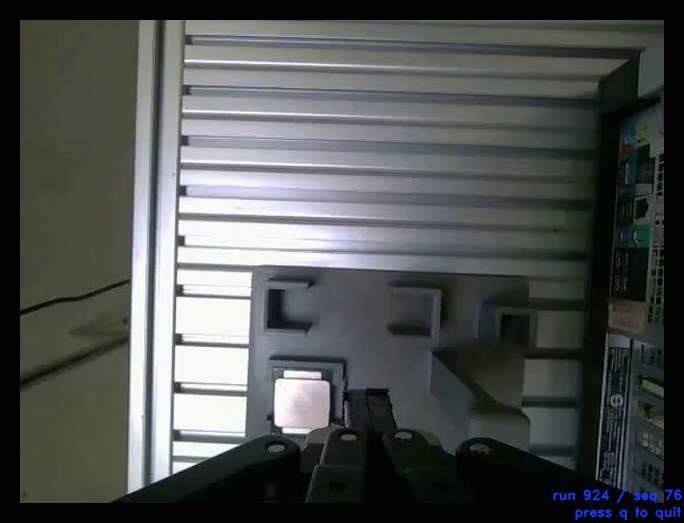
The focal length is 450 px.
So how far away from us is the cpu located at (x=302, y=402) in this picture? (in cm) Around 33.5 centimeters.
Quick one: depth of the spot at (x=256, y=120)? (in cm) Around 35.4 centimeters.
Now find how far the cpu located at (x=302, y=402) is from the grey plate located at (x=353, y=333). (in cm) Around 6.6 centimeters.
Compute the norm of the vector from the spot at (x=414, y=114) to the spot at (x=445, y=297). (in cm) Around 14.6 centimeters.
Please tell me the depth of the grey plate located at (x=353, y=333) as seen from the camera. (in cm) Around 35.1 centimeters.
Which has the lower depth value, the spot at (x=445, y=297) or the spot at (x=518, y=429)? The spot at (x=518, y=429).
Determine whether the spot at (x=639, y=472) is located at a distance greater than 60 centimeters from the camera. Nope.
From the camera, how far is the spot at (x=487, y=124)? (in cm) Around 35.5 centimeters.
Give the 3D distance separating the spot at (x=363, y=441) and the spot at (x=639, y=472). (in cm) Around 31.7 centimeters.
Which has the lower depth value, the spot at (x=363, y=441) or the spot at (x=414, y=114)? The spot at (x=363, y=441).
